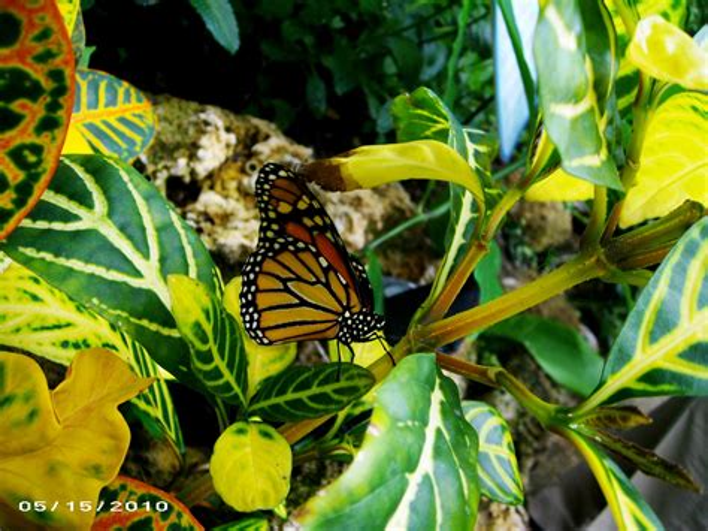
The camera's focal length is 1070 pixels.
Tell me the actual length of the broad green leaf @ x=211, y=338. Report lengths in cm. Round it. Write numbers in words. four centimetres
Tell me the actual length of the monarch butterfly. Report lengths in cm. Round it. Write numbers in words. six centimetres
